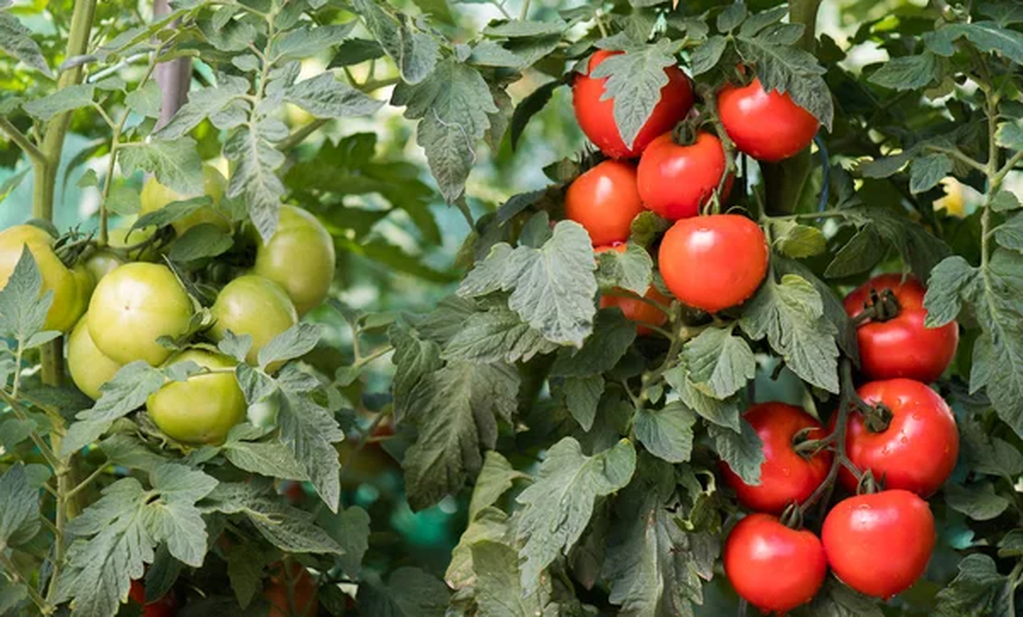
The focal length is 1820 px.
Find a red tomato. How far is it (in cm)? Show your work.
Pixel: (904, 438)
Opposite edges: (872, 382), (933, 493)
Size in pixels = sqrt((933 - 872)^2 + (493 - 382)^2) = 127 px
Real size: about 7.1 cm
Distance = focal length * real size / size in pixels = 1820 * 7.1 / 127 = 101.7 cm
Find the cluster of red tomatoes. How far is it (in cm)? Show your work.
Pixel: (681, 184)
Opposite edges: (664, 321), (677, 69)
Size in pixels = sqrt((677 - 664)^2 + (321 - 69)^2) = 252 px
Real size: about 14.2 cm
Distance = focal length * real size / size in pixels = 1820 * 14.2 / 252 = 102.6 cm
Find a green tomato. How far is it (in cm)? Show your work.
Pixel: (299, 258)
Opposite edges: (288, 207), (307, 311)
Size in pixels = sqrt((307 - 288)^2 + (311 - 207)^2) = 106 px
Real size: about 6.6 cm
Distance = focal length * real size / size in pixels = 1820 * 6.6 / 106 = 113.3 cm
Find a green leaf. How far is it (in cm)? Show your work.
Pixel: (566, 501)
Opposite edges: (522, 587), (623, 440)
Size in pixels = sqrt((623 - 522)^2 + (587 - 440)^2) = 178 px
Real size: about 9.7 cm
Distance = focal length * real size / size in pixels = 1820 * 9.7 / 178 = 99.2 cm
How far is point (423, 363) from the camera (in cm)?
110.6
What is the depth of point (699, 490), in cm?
101.9
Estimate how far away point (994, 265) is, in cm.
99.3
